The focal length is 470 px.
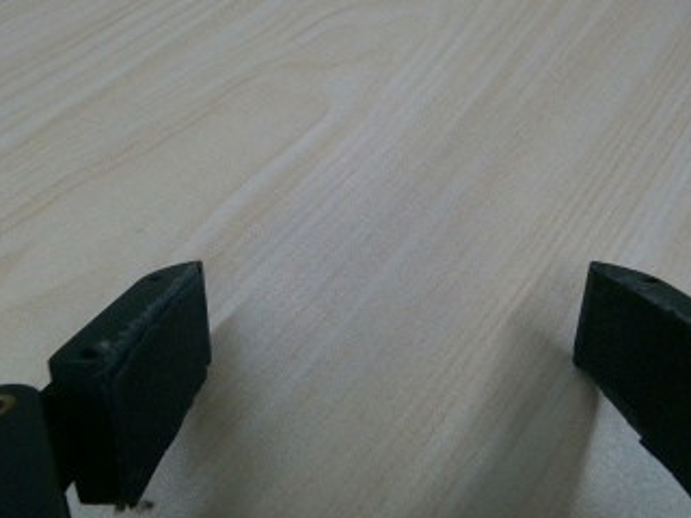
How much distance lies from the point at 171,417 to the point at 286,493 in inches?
1.22

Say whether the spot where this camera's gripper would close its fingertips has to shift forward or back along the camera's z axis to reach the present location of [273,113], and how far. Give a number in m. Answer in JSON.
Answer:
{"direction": "forward", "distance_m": 0.024}

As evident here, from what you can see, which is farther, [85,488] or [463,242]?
[463,242]

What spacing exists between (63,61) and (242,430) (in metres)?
0.13

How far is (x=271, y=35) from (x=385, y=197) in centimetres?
7.4

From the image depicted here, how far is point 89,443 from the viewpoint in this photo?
61 mm

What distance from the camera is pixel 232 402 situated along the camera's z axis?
99 millimetres

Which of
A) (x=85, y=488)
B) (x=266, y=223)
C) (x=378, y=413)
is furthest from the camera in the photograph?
(x=266, y=223)

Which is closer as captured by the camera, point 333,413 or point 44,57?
point 333,413

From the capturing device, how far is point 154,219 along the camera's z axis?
0.12 m

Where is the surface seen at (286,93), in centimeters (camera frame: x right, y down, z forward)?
(-1.8, -5.0, 14.1)

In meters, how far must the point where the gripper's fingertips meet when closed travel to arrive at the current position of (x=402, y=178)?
0.03

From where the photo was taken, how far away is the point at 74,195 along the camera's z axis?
12.4 centimetres

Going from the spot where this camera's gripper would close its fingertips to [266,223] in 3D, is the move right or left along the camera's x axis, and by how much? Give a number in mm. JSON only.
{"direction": "left", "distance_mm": 31}

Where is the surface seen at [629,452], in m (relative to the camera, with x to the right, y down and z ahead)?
(0.058, 0.039, 0.094)

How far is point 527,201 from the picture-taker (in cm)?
12.3

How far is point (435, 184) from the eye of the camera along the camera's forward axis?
125 mm

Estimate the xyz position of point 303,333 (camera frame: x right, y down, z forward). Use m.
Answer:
(-0.009, 0.017, 0.106)

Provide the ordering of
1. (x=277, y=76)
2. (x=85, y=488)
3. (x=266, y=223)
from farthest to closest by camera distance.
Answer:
(x=277, y=76) > (x=266, y=223) > (x=85, y=488)

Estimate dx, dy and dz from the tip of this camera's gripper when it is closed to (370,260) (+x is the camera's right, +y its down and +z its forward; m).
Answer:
(-0.005, -0.007, 0.001)

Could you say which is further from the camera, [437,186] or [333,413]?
[437,186]

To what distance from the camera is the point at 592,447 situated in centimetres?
9.4

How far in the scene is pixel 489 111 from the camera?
0.452ft

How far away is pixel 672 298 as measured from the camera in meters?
0.07

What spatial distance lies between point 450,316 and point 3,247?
0.11 meters

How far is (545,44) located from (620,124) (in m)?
0.04
